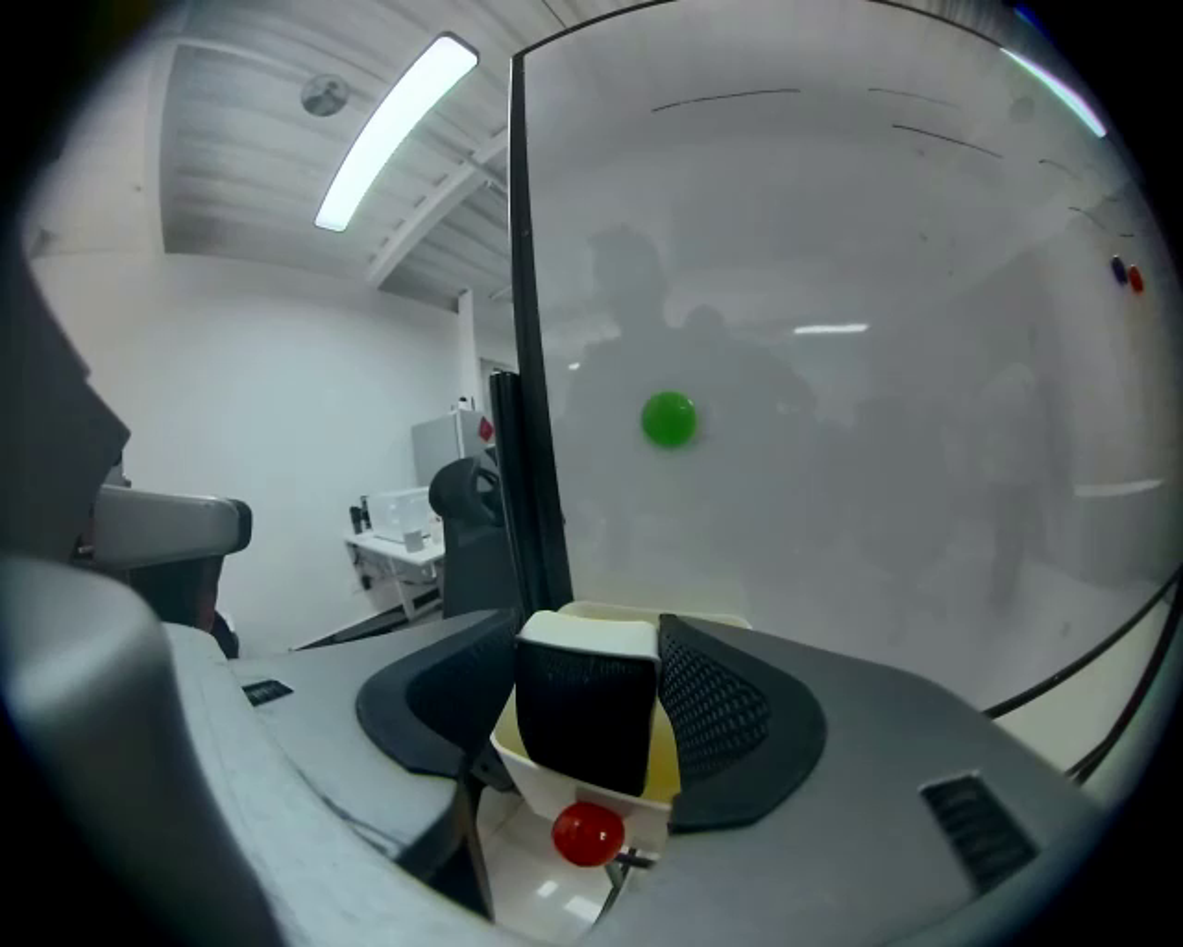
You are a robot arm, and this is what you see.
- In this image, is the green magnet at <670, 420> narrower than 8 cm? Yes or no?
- yes
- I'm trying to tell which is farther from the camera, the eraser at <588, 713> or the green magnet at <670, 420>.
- Farther: the green magnet
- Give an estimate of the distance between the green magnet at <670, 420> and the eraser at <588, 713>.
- About 0.146 m, straight-line.
